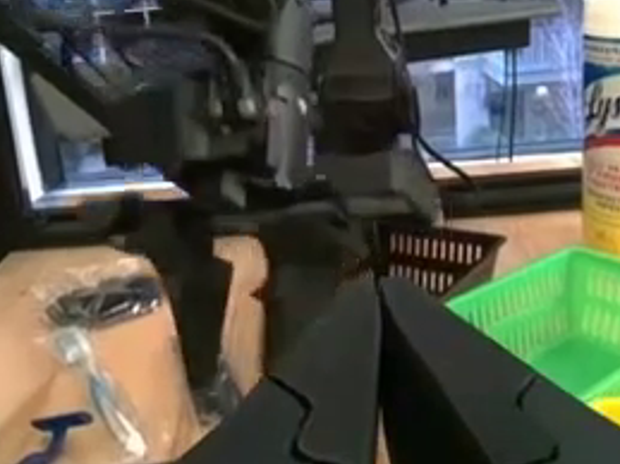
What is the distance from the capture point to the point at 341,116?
69.2 centimetres

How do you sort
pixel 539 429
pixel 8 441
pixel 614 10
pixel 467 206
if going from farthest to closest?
1. pixel 467 206
2. pixel 614 10
3. pixel 8 441
4. pixel 539 429

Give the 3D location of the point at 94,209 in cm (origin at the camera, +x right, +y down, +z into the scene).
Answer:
(-21.7, -2.4, 78.3)

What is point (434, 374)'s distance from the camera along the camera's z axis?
0.250 ft

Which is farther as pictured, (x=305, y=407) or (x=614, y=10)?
(x=614, y=10)

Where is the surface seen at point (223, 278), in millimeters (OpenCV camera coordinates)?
(-44, 23, 398)

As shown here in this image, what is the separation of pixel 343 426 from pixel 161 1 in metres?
0.308

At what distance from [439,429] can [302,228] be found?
308mm

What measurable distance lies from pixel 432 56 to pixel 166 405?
2.697 ft

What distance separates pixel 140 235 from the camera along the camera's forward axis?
381mm

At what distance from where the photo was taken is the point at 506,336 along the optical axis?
1.593 feet

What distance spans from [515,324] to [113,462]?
0.251m

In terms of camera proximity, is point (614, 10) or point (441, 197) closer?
point (614, 10)

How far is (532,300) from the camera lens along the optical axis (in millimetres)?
499

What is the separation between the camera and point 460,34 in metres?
1.156

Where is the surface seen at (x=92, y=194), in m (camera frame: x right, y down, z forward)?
(-0.234, -0.041, 0.835)

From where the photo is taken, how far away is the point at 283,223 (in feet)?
1.241

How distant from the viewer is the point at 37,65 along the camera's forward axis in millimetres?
683

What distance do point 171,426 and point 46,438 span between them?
71 mm

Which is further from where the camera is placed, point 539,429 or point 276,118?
point 276,118

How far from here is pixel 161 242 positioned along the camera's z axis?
380mm

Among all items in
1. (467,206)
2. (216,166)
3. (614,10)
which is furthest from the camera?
(467,206)

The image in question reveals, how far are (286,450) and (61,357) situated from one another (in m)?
0.513
